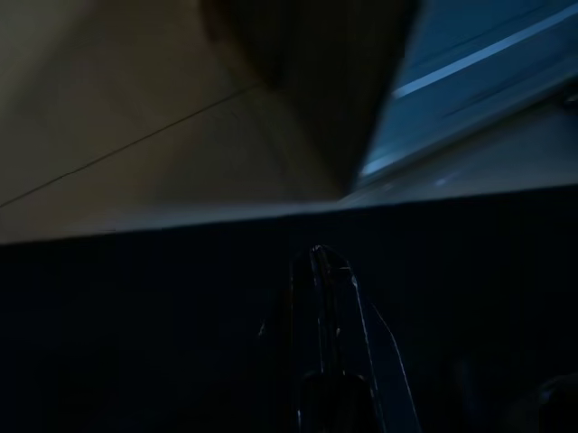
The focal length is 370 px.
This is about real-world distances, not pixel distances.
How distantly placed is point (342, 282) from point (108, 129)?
2.864ft

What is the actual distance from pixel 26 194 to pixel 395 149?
30.43 inches

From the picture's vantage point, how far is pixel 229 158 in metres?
0.791

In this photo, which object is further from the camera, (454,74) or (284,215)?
(284,215)

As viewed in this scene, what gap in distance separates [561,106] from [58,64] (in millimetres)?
1137

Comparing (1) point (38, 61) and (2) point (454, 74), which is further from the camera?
(1) point (38, 61)

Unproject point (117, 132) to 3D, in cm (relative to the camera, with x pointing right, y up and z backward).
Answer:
(-39.2, 18.2, -81.3)

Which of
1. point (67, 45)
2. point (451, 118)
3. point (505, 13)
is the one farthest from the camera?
point (67, 45)

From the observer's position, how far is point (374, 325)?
72 mm

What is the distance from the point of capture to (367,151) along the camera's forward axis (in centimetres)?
54.6

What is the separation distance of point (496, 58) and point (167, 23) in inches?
28.86

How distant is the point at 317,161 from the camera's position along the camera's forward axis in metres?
0.773

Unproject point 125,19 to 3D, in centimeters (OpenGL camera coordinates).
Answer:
(-41.2, 47.2, -88.8)

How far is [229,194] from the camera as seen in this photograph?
771 millimetres

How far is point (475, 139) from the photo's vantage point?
2.567ft

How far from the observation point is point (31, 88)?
84.5 cm

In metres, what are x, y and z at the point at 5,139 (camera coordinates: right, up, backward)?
(-0.648, 0.167, -0.819)

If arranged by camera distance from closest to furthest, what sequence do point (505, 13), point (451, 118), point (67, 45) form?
point (505, 13)
point (451, 118)
point (67, 45)

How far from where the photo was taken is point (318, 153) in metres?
0.769

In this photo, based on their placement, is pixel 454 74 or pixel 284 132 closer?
pixel 454 74

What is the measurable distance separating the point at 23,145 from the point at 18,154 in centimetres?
2.3

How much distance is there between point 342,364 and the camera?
6.6 cm

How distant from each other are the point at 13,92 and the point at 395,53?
2.944ft
